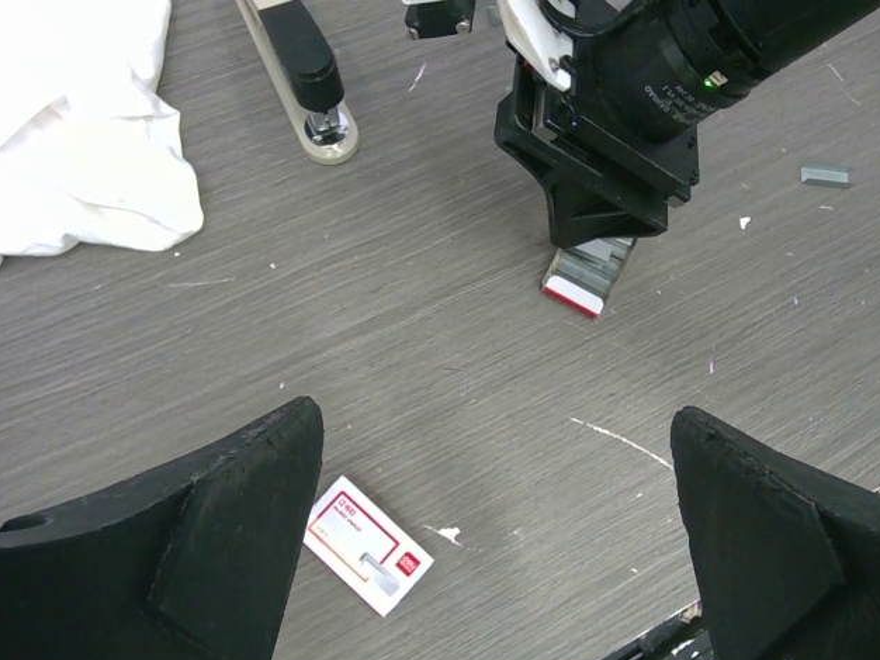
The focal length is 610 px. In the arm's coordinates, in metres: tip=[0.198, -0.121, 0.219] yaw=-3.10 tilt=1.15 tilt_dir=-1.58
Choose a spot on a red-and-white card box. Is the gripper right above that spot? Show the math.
Red-and-white card box: at (356, 541)
Spot straight below the gripper: (452, 470)
Gap right in the image ~ -0.051 m
Gap up in the image ~ -0.038 m
Image right, in the arm's axes = (cos(yaw), sin(yaw)) = (cos(-3.10), sin(-3.10)) = (-0.999, -0.042)
Image up, in the arm's axes = (-sin(yaw), cos(yaw)) = (0.042, -0.999)
Move = gap right * image right + gap up * image up = -0.051 * (-0.999, -0.042) + (-0.038) * (0.042, -0.999) = (0.049, 0.040) m
Target = tip + move = (0.198, -0.121) + (0.049, 0.040) = (0.247, -0.081) m
Length of the move = sqrt(0.049**2 + 0.040**2) = 0.063 m
Lined up (within 0.02 m)? 0.063 >= 0.02, so no
